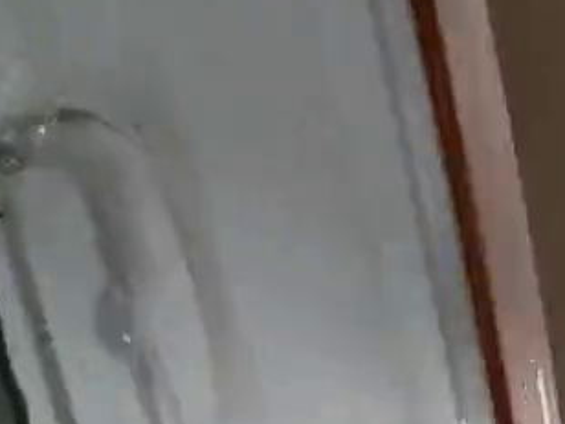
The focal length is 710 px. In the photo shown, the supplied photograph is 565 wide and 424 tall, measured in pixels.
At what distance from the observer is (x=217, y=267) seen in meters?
0.201

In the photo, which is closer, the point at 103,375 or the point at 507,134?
the point at 507,134

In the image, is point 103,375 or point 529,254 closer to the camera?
point 529,254

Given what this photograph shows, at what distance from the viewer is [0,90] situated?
212 millimetres

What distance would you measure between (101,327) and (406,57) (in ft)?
0.374

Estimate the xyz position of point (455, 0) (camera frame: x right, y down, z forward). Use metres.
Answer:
(0.045, -0.054, 0.182)

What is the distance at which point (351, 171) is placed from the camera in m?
0.190

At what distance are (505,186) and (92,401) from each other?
5.25 inches

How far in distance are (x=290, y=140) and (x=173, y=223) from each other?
1.59 inches

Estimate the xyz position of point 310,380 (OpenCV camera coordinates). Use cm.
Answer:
(0.8, 4.7, 19.7)

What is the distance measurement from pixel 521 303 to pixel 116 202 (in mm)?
115

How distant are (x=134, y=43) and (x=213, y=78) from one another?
2.4cm

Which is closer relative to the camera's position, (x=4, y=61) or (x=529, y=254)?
(x=529, y=254)

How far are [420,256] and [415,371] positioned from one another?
0.032 m

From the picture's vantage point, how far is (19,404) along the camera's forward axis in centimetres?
20.8

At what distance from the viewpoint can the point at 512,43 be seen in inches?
7.08

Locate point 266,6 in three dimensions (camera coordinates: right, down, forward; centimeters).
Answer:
(-0.3, -5.3, 19.3)

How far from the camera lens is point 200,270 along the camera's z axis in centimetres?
20.2

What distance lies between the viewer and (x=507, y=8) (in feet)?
0.589

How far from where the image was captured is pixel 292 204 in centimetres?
19.5

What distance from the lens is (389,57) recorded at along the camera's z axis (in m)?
0.186
